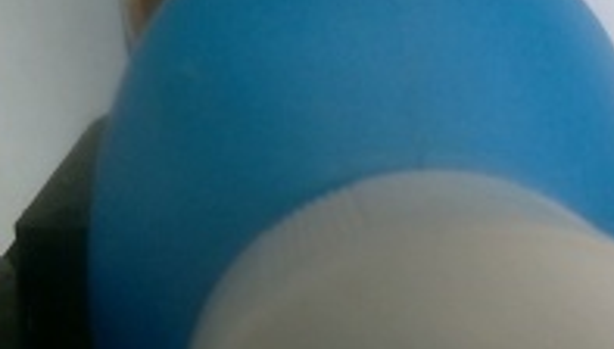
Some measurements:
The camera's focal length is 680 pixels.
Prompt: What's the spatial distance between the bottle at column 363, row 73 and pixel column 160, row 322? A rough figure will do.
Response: around 4 centimetres

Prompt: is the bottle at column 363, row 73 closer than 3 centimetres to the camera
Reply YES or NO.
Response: NO

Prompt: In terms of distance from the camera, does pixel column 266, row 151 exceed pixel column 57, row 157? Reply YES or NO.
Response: NO

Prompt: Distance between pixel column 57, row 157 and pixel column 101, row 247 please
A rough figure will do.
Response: around 32 centimetres

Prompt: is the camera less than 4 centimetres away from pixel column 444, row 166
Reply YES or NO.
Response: NO

